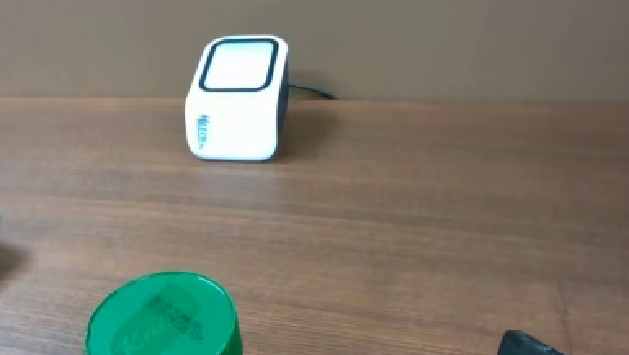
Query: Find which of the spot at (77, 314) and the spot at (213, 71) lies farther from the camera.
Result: The spot at (213, 71)
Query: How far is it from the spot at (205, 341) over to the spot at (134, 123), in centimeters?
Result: 45.1 centimeters
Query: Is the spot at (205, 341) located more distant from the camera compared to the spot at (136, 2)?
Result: No
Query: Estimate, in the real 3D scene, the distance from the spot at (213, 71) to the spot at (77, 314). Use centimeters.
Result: 28.0 centimeters
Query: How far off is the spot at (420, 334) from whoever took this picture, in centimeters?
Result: 32.9 centimeters
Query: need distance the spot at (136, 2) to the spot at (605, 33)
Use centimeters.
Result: 50.6 centimeters
